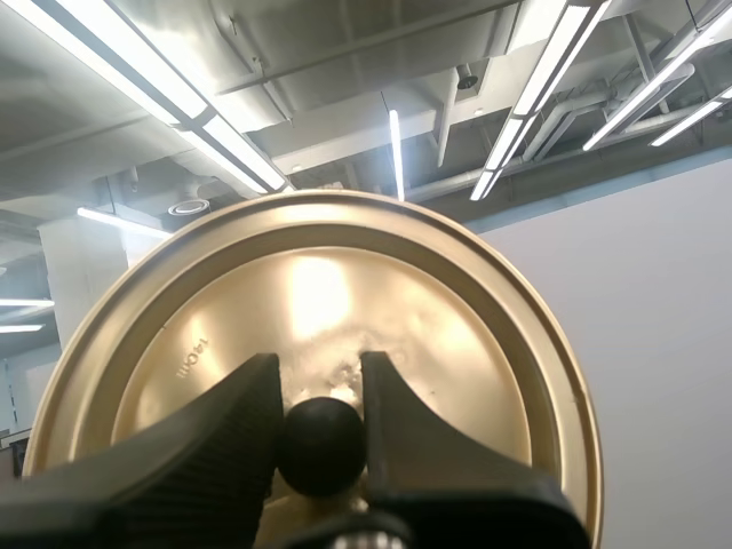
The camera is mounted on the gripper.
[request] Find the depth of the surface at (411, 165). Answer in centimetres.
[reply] About 519.0 centimetres.
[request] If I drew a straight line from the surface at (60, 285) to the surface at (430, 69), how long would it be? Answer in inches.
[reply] About 137.4 inches.
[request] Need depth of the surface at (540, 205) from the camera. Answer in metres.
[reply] About 5.420 metres.
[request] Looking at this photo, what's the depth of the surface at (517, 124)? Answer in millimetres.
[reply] About 3277 millimetres.
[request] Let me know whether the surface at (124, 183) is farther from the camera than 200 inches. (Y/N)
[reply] N.
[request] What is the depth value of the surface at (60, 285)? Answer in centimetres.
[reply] About 375.6 centimetres.
